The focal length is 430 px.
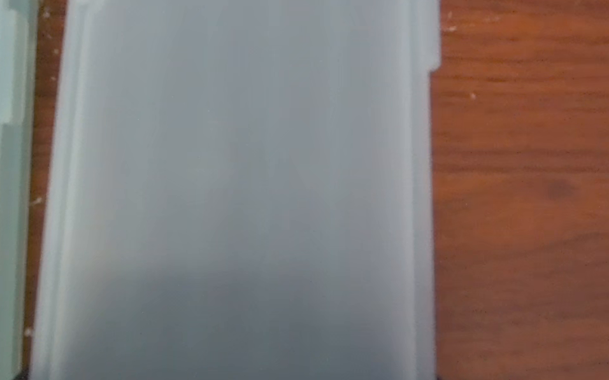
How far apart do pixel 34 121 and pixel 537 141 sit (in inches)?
4.88

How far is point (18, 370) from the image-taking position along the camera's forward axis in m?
0.087

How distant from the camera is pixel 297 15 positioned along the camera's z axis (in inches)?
3.99

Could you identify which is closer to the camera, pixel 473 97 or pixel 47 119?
pixel 47 119

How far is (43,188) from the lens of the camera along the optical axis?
92 mm

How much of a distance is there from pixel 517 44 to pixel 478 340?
68 millimetres

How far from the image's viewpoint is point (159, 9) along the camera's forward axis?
9.4 centimetres

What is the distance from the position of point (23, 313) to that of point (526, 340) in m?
0.117

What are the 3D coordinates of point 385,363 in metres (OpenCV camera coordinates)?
(0.015, 0.033, 0.099)

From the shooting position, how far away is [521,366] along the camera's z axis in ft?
0.385

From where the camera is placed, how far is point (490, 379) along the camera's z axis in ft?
0.381

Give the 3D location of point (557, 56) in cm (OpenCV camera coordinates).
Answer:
(6.1, -3.2, 12.2)

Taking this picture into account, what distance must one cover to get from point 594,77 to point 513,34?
2.1cm

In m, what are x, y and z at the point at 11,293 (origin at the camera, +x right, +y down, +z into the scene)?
(-0.066, 0.022, 0.087)

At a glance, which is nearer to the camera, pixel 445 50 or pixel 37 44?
pixel 37 44

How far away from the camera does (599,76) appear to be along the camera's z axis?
123mm

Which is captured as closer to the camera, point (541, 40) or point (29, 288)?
point (29, 288)

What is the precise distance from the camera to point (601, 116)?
0.122m

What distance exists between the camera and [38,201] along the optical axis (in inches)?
3.59

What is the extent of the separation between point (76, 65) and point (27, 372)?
64mm

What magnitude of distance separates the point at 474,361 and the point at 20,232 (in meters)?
0.110
